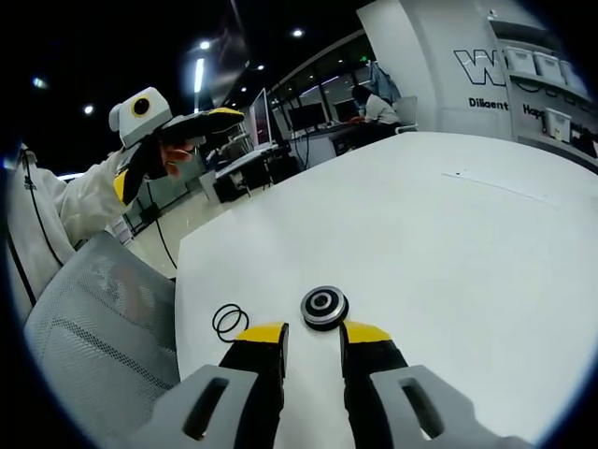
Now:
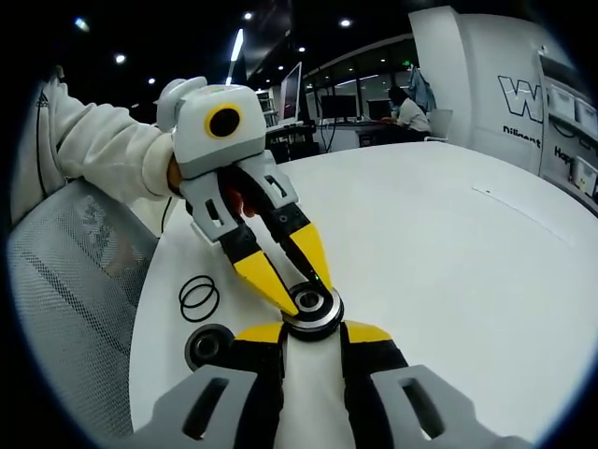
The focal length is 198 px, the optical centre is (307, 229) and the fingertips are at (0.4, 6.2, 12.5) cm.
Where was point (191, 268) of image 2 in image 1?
[217, 299]
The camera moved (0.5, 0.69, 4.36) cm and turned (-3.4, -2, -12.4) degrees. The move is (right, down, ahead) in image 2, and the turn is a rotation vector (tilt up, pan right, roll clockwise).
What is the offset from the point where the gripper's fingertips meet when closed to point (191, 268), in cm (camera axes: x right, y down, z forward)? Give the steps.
Match in image 1: (217, 299)
Lens distortion: too large to triangulate
Estimated depth ≈ 20.0 cm
Right of the camera ≈ -13.6 cm
Down from the camera ≈ 4.6 cm
From the fingertips = (right, down, depth) - fingertips = (-13.6, 4.6, 20.0) - (0.4, 6.2, 12.5) = (-14.0, -1.6, 7.5) cm
Between the fingers? no
